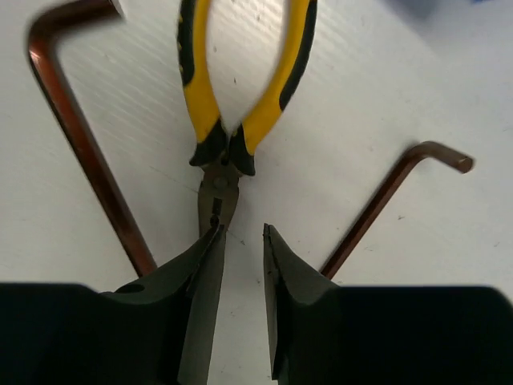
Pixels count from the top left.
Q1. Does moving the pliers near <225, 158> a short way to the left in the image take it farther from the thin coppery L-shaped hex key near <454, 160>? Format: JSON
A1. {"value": "yes"}

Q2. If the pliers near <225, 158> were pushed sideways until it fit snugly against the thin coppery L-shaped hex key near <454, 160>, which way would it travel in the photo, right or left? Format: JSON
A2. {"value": "right"}

